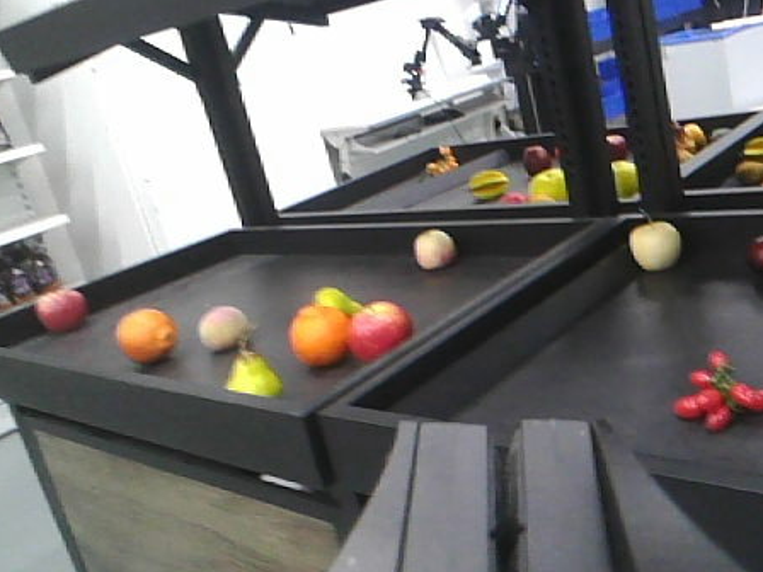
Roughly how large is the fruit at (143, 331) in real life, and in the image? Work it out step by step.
Actual size: about 9.6 cm
Endpoints: (126, 314), (167, 355)
Apparent size = sqrt((167 - 126)^2 + (355 - 314)^2) = 58 px
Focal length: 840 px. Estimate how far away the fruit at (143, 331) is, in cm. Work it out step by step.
Depth = focal length * actual size / apparent size = 840 * 9.6 / 58 = 139.0 cm
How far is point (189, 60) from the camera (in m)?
2.02
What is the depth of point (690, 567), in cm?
8.8
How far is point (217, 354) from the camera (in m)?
1.43
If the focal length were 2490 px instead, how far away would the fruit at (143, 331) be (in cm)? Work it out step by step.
Depth = focal length * actual size / apparent size = 2490 * 9.6 / 58 = 412.1 cm
